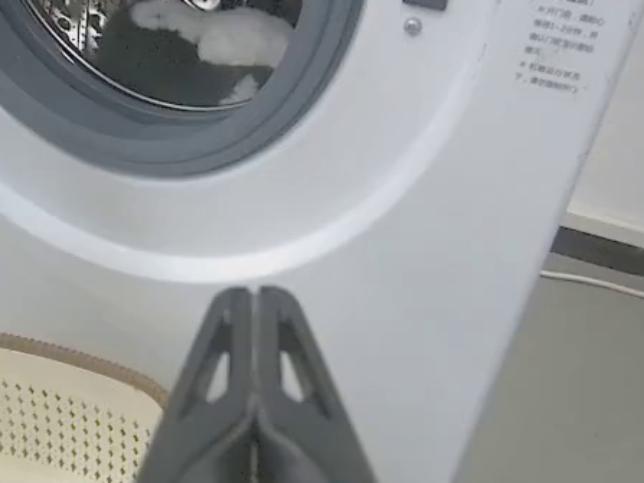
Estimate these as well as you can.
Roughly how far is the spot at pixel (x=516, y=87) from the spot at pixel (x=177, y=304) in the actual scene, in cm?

29.8 centimetres

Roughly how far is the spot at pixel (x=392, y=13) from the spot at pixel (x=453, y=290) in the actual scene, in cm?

16.6 centimetres

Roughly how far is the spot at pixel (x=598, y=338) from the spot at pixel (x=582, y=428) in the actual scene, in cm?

15.6 centimetres

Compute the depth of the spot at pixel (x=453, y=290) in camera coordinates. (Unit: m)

0.440 metres

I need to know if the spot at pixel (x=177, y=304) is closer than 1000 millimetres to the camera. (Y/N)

Y

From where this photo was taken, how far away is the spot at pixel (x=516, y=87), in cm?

36.3 centimetres

